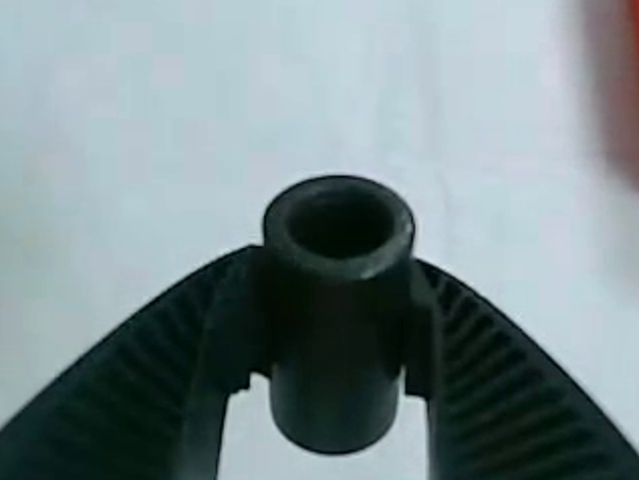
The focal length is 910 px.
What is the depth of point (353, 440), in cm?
13.9
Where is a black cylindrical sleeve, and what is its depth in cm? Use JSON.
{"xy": [339, 364], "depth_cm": 12.7}
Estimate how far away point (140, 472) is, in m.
0.089
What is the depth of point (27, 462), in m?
0.089
